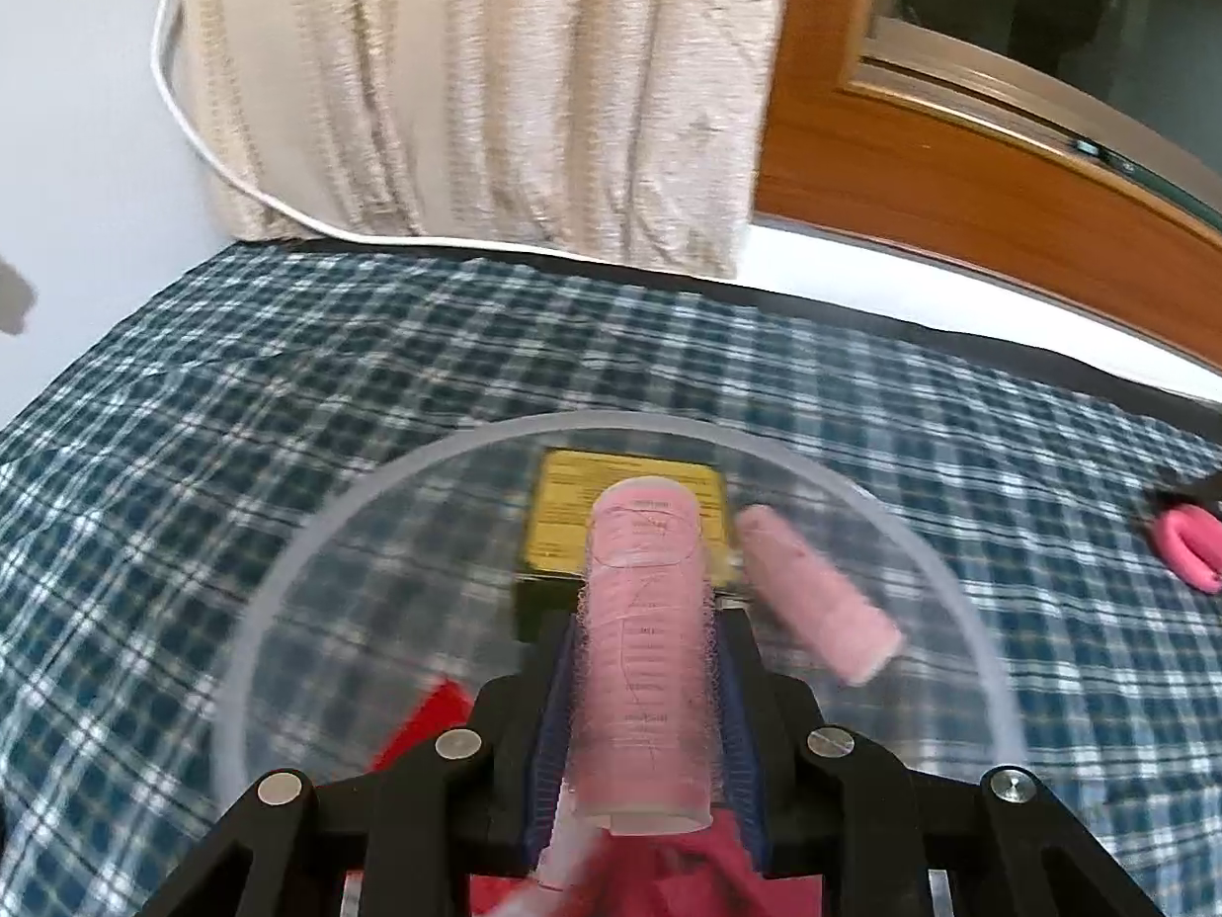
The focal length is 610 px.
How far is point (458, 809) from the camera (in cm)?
6.4
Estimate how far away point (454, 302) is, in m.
0.353
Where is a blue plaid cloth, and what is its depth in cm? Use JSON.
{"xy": [370, 342], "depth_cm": 31.0}
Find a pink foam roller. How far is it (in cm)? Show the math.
Pixel: (793, 578)
Edge pixels: (782, 621), (834, 566)
Size in pixels = sqrt((834 - 782)**2 + (621 - 566)**2) = 76 px
True size ~ 2.5 cm
Distance from the camera = focal length * true size / size in pixels = 610 * 2.5 / 76 = 20.1 cm
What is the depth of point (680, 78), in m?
0.311
